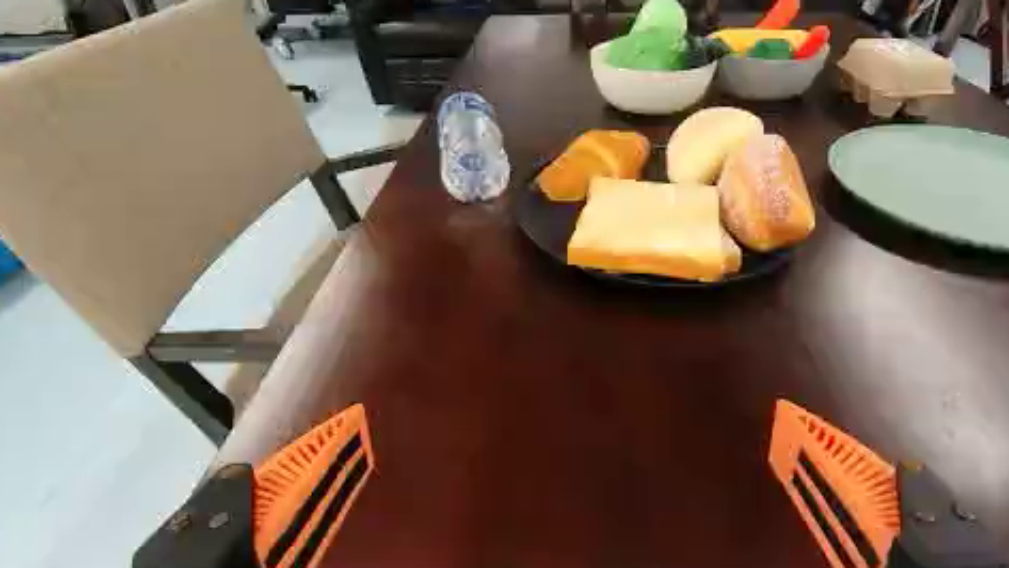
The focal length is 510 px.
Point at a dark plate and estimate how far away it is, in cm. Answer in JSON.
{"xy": [547, 240], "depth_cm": 41.9}
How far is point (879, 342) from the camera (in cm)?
33.9
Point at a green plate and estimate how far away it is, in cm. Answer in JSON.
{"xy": [982, 193], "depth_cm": 48.7}
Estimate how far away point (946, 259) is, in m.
0.41
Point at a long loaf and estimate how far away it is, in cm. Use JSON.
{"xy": [766, 197], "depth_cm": 38.5}
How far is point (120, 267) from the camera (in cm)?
54.0
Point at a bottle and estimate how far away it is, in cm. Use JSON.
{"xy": [474, 148], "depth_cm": 47.7}
